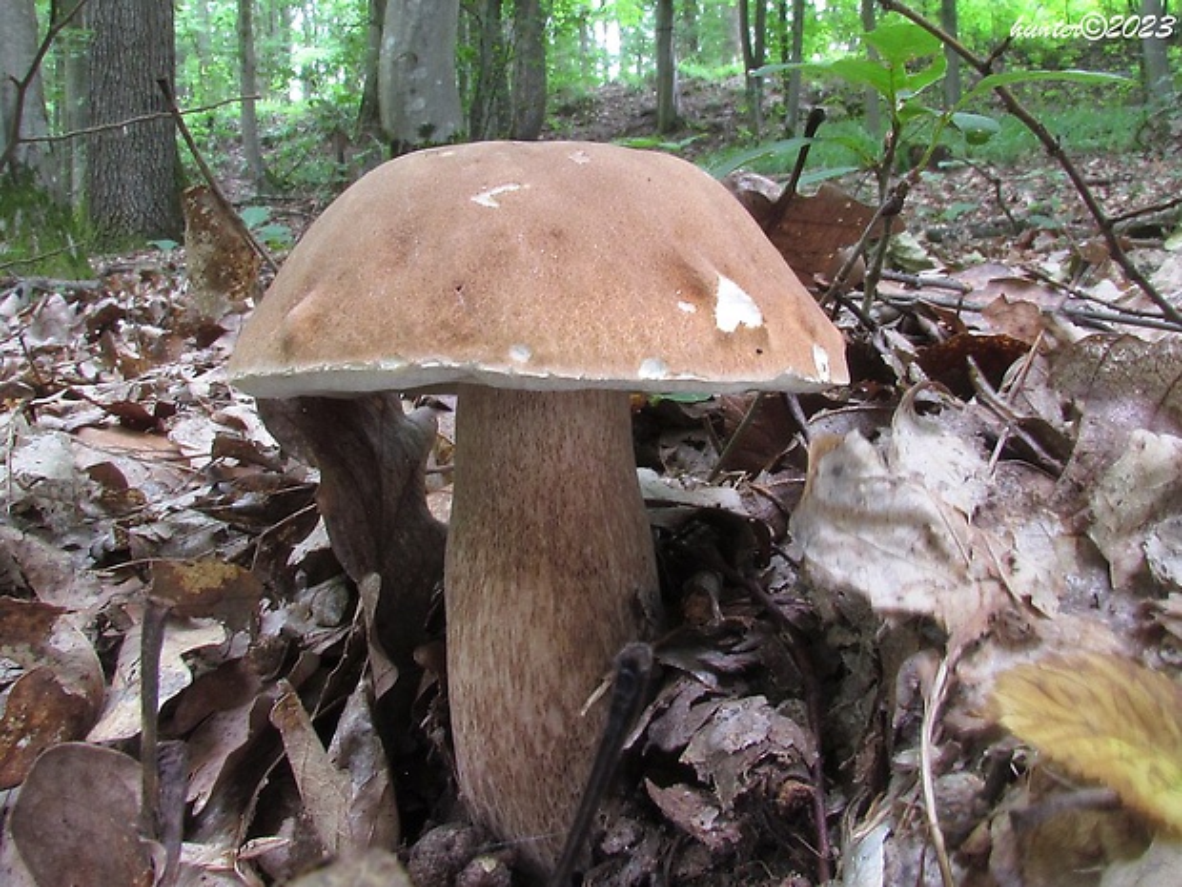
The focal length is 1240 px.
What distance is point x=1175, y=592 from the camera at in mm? The z-distance from the camera to point x=1175, y=592 is 199 millimeters.
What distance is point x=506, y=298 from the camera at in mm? The z-distance from the camera to point x=506, y=298 is 201 millimeters.
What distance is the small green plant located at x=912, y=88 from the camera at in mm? The z-distance from the camera to the small green plant located at x=912, y=88 is 262 millimeters.
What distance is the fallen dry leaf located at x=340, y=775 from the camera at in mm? The z-distance from the camera to the fallen dry leaf located at x=340, y=775 is 248 millimeters.
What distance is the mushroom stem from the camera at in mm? The z-distance from the camera to the mushroom stem is 247 millimeters.
